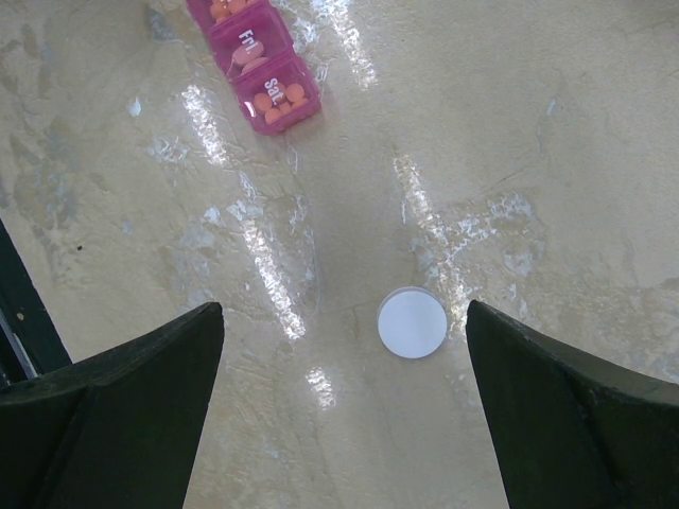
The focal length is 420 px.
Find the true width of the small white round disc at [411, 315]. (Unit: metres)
0.038
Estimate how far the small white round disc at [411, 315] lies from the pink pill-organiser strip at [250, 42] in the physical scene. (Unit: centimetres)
16.8
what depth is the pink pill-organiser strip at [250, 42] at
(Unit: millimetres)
216
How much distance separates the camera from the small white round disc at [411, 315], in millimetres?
232
